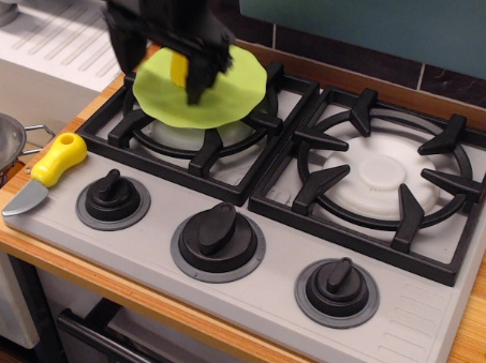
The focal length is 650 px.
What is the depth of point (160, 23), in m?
0.431
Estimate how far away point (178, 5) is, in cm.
41.1
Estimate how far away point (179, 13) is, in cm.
41.9
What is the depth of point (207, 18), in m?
0.439
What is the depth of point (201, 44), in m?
0.452
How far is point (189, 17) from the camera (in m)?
0.438
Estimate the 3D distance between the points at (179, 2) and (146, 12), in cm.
3.0
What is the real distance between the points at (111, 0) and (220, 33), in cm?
7.9
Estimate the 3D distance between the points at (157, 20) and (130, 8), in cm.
2.3
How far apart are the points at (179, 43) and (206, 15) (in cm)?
2.7
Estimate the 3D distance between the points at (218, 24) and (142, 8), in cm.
5.2
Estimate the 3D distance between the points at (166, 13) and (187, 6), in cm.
1.6
